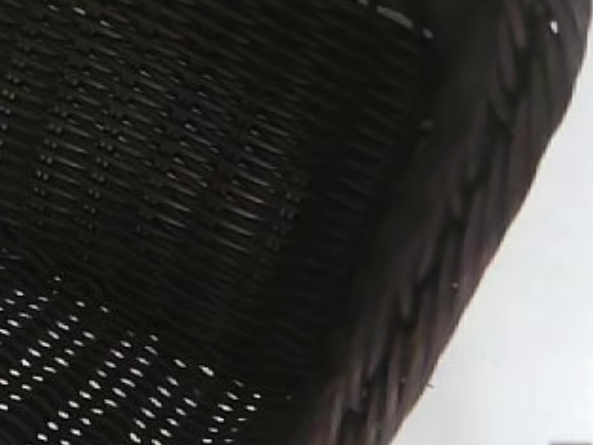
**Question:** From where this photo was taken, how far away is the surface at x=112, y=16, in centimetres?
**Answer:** 33.1 centimetres from the camera.

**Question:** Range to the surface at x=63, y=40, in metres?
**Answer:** About 0.335 metres from the camera.

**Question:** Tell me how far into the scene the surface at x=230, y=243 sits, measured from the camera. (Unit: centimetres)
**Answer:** Its depth is about 32.7 centimetres.

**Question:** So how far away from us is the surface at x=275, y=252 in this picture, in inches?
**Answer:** Depth: 12.7 inches.

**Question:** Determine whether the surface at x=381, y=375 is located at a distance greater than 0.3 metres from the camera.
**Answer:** Nope.

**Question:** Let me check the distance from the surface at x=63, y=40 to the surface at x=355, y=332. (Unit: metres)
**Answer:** Roughly 0.179 metres.

